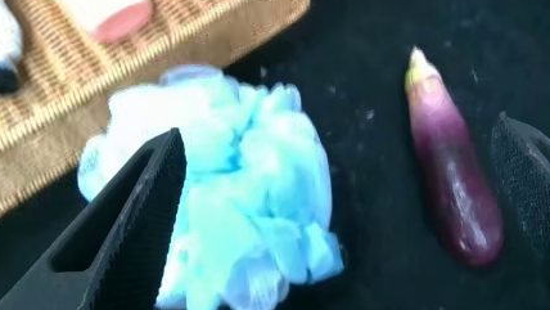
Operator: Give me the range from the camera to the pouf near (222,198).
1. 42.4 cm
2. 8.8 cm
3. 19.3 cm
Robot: 3. 19.3 cm
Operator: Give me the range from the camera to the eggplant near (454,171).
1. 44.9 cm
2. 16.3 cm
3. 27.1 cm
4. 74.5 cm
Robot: 3. 27.1 cm
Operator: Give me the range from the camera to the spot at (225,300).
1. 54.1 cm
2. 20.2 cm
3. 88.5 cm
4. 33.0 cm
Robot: 2. 20.2 cm
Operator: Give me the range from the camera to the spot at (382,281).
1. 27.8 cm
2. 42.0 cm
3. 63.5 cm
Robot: 1. 27.8 cm
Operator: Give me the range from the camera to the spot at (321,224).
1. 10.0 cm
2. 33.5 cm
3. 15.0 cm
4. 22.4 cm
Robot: 4. 22.4 cm
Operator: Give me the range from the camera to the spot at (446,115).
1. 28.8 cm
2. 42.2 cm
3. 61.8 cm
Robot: 1. 28.8 cm
